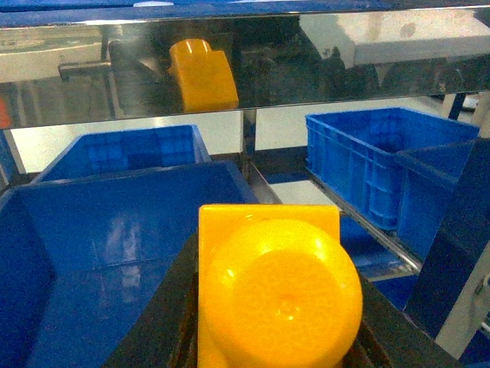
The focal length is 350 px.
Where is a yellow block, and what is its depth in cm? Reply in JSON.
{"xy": [281, 295], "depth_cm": 6.3}
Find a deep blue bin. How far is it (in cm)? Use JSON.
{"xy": [106, 153], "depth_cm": 95.9}
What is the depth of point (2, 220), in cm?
47.1
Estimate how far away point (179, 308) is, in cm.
6.4
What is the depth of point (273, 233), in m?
0.068
